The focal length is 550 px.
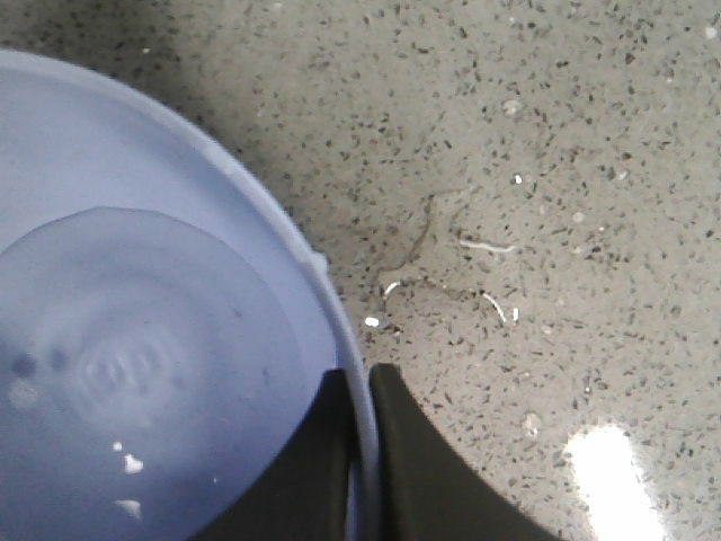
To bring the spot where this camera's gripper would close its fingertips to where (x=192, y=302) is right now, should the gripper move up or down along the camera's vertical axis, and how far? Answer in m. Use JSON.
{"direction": "up", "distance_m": 0.020}

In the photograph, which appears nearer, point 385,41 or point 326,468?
point 326,468

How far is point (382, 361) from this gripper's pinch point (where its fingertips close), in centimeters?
5.2

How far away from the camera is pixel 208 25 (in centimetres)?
17.0

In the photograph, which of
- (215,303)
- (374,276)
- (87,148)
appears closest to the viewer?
(87,148)

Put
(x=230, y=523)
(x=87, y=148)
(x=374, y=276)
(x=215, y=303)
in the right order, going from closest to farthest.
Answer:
(x=230, y=523), (x=87, y=148), (x=215, y=303), (x=374, y=276)

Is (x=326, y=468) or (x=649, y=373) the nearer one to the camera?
(x=326, y=468)

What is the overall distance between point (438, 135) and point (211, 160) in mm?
75

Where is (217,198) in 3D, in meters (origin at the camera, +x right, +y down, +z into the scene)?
(-0.035, -0.014, 0.132)

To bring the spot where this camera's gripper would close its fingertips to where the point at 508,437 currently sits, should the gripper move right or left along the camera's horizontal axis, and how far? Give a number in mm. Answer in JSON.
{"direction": "right", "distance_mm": 43}

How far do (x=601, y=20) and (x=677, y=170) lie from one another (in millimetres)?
51

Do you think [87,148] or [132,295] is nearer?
[87,148]

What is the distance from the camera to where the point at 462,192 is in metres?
0.169

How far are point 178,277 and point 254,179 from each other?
0.036 m

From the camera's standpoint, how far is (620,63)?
0.168 meters

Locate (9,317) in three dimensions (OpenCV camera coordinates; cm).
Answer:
(-9.4, 1.5, 14.7)

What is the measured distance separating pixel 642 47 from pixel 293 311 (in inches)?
5.15

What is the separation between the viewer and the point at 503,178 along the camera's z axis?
169 mm

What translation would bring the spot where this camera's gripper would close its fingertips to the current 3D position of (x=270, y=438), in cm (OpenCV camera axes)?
(-2.6, 1.6, 3.0)

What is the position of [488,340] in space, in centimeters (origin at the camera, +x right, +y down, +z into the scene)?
(3.8, 2.5, 16.9)

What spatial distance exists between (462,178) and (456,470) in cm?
10.9

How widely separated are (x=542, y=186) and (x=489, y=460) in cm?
8.5

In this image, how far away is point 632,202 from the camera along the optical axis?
0.168 meters

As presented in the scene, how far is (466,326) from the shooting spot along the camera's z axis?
0.169m

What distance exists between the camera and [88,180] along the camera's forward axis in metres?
0.134

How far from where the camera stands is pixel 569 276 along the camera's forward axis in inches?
6.63

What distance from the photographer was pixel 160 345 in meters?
0.151
